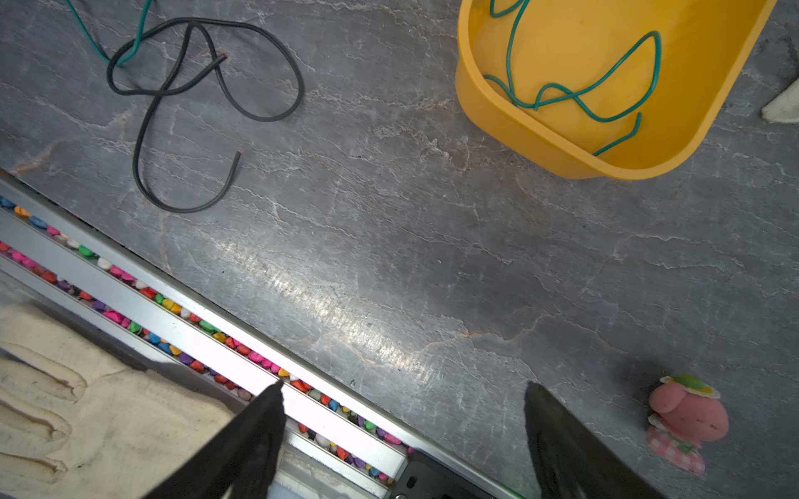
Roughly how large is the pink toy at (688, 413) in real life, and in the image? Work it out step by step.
Actual size ≈ 6.0 cm
Edges: (663, 456), (706, 384)
Size in the image = √((706 − 663)² + (456 − 384)²) = 84 px
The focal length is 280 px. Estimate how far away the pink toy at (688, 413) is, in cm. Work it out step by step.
Distance from the camera = focal length × actual size / size in the image = 280 × 6.0 / 84 = 20.0 cm
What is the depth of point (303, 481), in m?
0.231
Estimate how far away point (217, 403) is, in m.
0.217
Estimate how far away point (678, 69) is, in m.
0.206
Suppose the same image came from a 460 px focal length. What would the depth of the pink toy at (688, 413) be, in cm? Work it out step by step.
Distance from the camera = focal length × actual size / size in the image = 460 × 6.0 / 84 = 32.9 cm
